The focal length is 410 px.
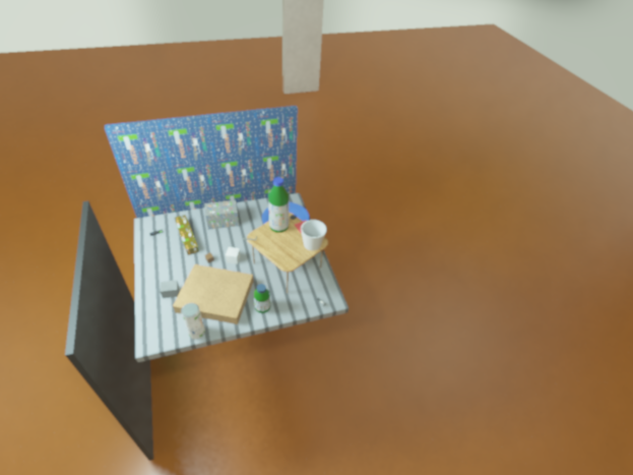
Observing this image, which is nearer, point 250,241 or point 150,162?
point 250,241

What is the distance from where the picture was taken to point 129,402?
1619 millimetres

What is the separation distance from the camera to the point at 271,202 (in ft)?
4.521

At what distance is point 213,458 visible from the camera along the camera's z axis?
6.084ft

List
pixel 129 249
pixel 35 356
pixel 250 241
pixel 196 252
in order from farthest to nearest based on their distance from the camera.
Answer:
pixel 129 249 → pixel 35 356 → pixel 196 252 → pixel 250 241

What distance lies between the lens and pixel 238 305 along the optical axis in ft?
4.489

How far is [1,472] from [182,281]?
1.261 m

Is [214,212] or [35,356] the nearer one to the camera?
[214,212]

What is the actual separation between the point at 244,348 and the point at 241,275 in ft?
3.024

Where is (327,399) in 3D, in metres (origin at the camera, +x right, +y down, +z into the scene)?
(0.055, 0.816, 2.069)

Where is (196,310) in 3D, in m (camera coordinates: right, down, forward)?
(-0.362, 0.221, 1.238)

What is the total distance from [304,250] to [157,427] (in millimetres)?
1218

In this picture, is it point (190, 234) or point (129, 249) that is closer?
point (190, 234)

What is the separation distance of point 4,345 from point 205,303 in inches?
61.45

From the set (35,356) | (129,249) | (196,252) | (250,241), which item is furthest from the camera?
(129,249)

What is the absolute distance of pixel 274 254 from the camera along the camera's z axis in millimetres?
1398

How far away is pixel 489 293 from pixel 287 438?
1.521 metres

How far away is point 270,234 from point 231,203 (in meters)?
0.295

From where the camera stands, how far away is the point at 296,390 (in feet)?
6.868

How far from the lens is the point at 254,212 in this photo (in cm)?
175.1

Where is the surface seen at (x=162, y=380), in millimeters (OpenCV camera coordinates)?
(-788, 730, 2090)

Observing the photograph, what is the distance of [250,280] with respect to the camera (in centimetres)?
144.5

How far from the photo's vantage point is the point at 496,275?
2703 millimetres
